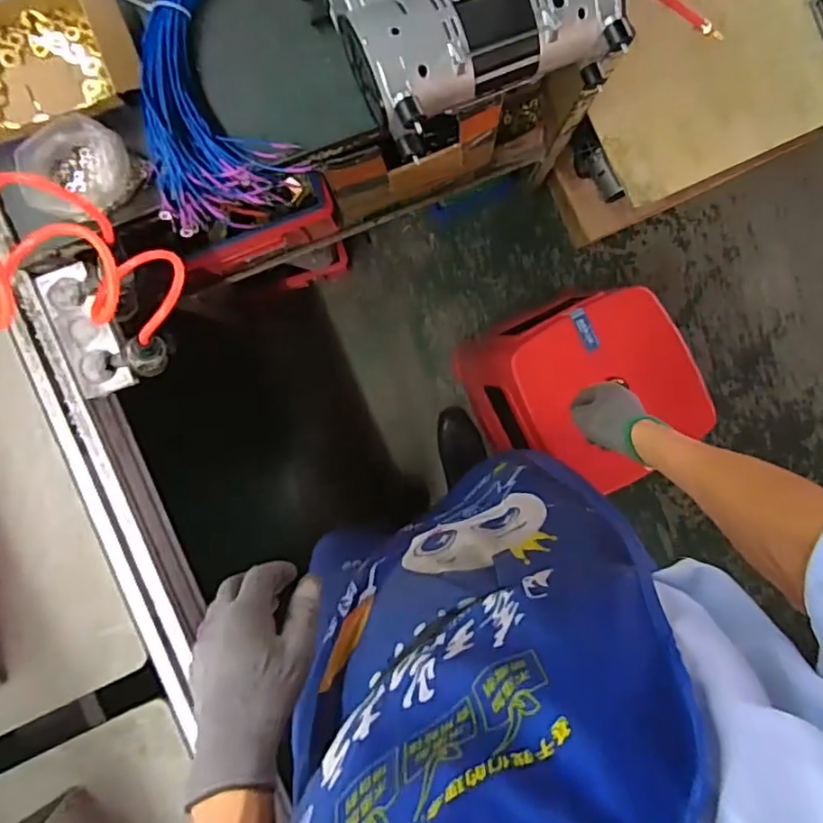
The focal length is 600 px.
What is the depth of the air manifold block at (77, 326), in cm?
70.5
